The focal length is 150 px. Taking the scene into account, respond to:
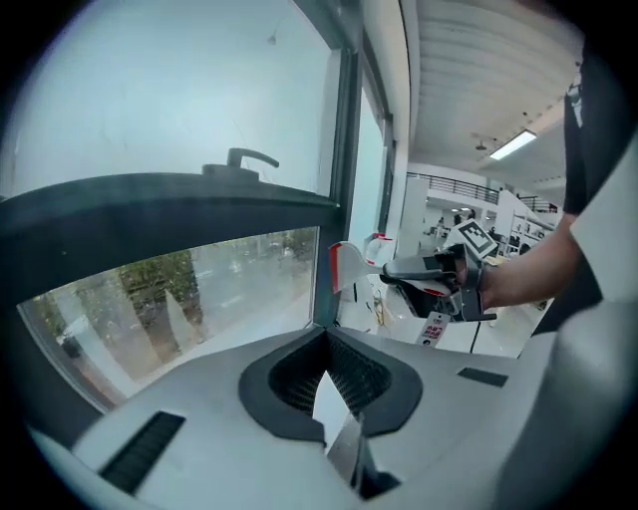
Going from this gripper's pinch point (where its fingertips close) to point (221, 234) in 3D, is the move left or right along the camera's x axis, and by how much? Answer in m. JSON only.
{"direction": "left", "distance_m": 0.177}

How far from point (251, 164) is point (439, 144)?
378.1cm

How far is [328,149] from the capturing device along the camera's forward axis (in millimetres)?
514

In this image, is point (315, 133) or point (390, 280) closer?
point (390, 280)

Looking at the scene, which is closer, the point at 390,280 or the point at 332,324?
the point at 390,280

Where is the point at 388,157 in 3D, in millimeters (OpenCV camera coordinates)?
(961, -1396, 1858)

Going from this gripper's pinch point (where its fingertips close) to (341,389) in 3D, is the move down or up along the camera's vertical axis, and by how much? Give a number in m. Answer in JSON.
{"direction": "down", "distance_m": 0.042}

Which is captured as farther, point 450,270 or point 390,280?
point 390,280

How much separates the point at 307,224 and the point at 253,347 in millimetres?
407

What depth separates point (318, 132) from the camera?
1.490 feet

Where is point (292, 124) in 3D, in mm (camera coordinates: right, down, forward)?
(-82, -368, 343)

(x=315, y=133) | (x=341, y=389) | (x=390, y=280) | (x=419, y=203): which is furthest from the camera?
(x=419, y=203)

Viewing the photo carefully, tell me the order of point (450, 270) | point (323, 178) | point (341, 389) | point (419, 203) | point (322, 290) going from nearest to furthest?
1. point (341, 389)
2. point (450, 270)
3. point (323, 178)
4. point (322, 290)
5. point (419, 203)

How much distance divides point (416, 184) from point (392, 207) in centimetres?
63.2

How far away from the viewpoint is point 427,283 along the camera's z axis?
200 mm

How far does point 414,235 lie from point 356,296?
2.469 m

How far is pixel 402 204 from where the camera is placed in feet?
8.523

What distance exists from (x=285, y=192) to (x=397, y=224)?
9.495ft

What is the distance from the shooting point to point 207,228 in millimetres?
202

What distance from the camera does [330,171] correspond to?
21.33 inches

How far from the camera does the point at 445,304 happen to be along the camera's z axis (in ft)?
0.624

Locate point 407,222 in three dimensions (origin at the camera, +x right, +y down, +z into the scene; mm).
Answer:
(1631, -603, 2623)

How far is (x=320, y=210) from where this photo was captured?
0.501 metres

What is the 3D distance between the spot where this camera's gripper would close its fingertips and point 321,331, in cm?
1.4

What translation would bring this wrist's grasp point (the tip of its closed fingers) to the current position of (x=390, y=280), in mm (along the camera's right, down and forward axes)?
(103, -11, 120)

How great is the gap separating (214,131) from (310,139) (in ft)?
1.076

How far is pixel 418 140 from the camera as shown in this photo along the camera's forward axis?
2.328 metres
